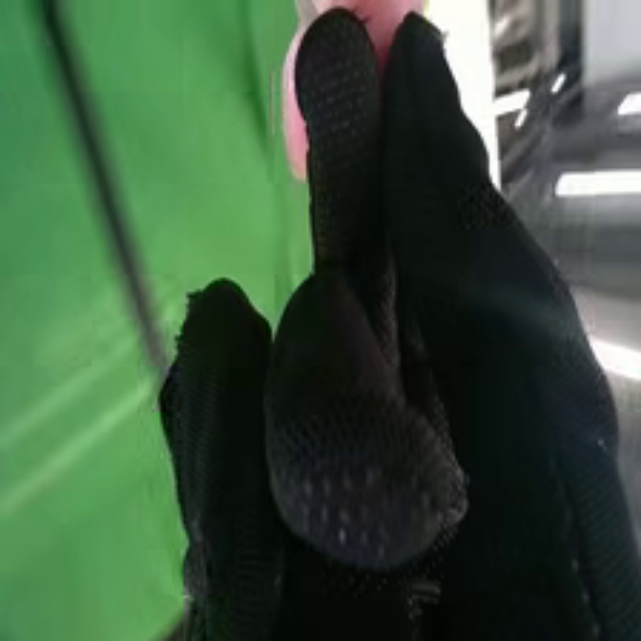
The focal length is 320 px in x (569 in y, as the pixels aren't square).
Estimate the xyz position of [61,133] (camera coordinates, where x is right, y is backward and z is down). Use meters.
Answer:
(-0.666, -0.813, -0.265)

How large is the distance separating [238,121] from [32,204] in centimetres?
60.2

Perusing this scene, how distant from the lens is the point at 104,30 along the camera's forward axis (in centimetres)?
88.5

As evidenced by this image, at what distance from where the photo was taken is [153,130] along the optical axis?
993 mm

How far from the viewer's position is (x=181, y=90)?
1035mm

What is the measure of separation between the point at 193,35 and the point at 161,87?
0.14m

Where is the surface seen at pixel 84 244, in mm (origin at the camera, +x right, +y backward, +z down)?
(-638, -853, -110)

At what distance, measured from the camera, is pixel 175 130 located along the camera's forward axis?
103.6 centimetres

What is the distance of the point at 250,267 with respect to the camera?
1.24m

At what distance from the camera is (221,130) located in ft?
3.69

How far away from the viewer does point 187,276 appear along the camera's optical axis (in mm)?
1100

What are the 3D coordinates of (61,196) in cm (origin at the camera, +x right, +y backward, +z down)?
(-67.2, -82.0, -17.6)

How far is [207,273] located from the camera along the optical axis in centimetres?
114.5

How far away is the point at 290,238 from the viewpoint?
51.72 inches
